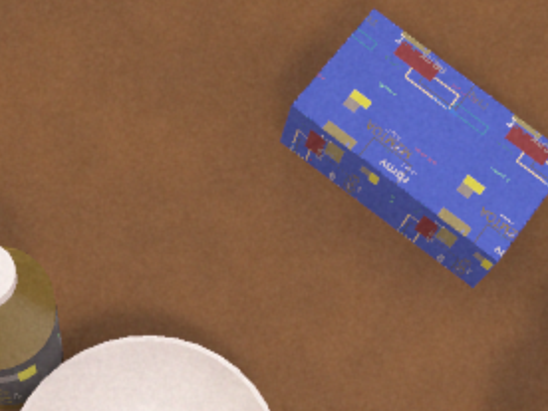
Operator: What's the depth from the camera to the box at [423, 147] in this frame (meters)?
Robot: 0.866 m
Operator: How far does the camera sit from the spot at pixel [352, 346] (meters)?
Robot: 0.889 m
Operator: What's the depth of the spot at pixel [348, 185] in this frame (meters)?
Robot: 0.909 m
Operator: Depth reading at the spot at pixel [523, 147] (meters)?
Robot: 0.873 m
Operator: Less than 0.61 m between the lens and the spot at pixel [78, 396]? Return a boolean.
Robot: False
